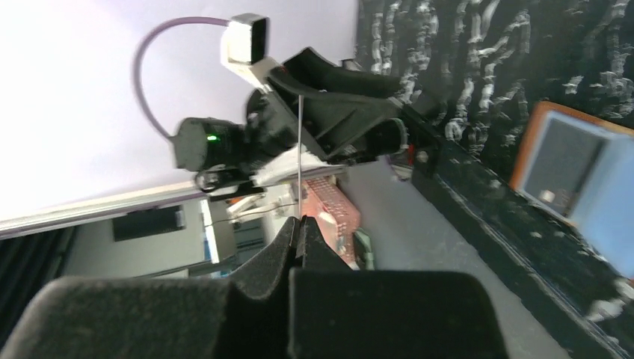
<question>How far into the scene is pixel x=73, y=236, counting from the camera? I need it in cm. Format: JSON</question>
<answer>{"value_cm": 346.9}</answer>
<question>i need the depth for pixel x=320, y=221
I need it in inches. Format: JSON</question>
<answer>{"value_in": 39.5}</answer>
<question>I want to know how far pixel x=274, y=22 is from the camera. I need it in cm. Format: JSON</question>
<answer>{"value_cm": 69.8}</answer>
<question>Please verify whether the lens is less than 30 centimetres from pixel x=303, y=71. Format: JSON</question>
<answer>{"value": false}</answer>
